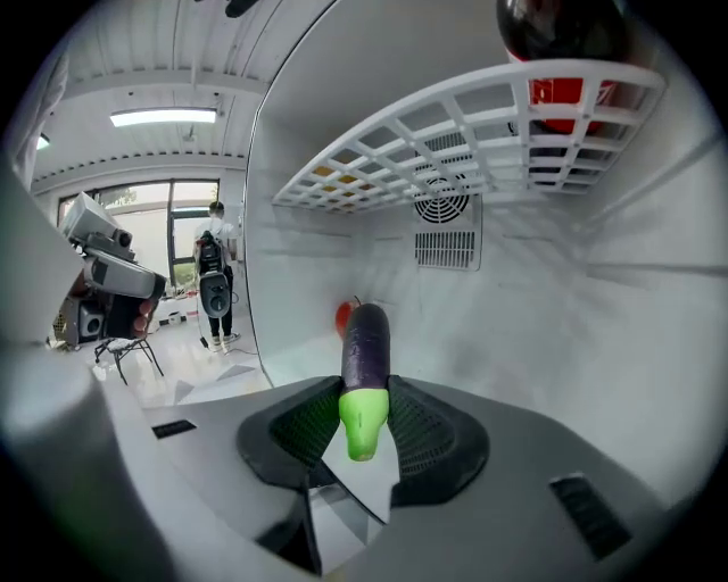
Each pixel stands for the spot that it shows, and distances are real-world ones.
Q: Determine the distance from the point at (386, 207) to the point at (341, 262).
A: 13.0 centimeters
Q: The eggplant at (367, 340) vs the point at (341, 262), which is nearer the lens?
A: the eggplant at (367, 340)
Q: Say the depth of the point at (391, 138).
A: 23.9 centimeters
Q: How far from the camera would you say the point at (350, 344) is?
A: 11.7 centimeters
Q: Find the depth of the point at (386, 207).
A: 28.3 centimeters
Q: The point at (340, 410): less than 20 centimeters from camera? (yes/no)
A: yes
